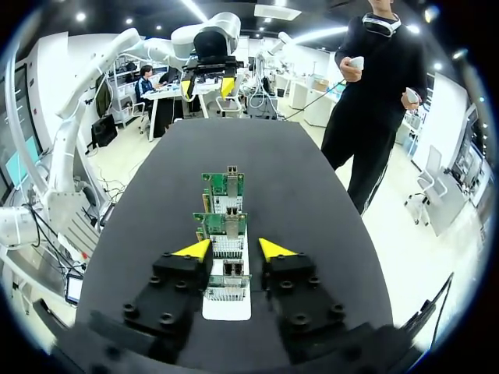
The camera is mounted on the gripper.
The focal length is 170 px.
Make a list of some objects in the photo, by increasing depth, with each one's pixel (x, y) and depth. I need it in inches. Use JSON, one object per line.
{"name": "green circuit board", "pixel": [213, 224], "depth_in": 7.9}
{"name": "green circuit board", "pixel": [220, 183], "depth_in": 9.9}
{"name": "white desk", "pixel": [200, 89], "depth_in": 74.1}
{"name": "white office chair", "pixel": [137, 110], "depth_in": 95.0}
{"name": "white office chair", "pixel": [231, 104], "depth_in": 95.3}
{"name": "cardboard box", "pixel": [320, 85], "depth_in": 98.0}
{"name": "white desk", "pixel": [318, 114], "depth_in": 110.2}
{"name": "white desk", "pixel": [299, 91], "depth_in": 132.6}
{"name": "white desk", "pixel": [281, 82], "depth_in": 188.8}

